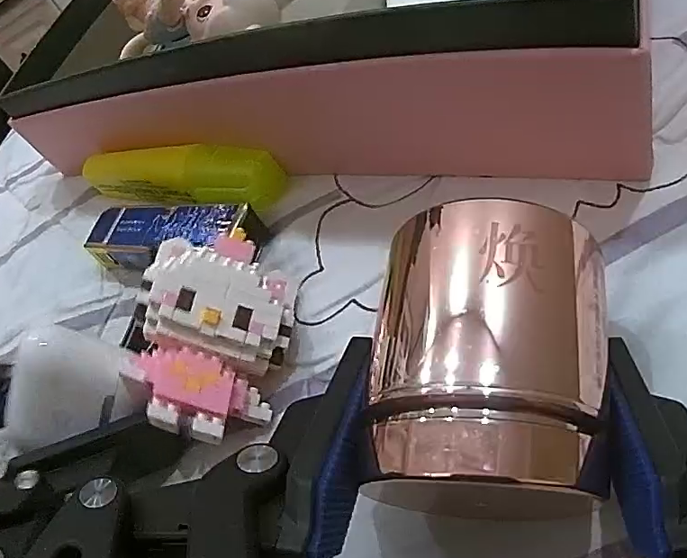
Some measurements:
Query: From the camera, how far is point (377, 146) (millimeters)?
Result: 158
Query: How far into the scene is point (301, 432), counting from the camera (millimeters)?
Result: 96
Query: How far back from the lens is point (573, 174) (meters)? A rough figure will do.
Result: 0.14
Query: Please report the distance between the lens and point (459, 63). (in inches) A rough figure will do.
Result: 5
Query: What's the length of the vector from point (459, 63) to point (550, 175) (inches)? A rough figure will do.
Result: 2
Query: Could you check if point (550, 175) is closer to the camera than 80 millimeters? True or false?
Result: False
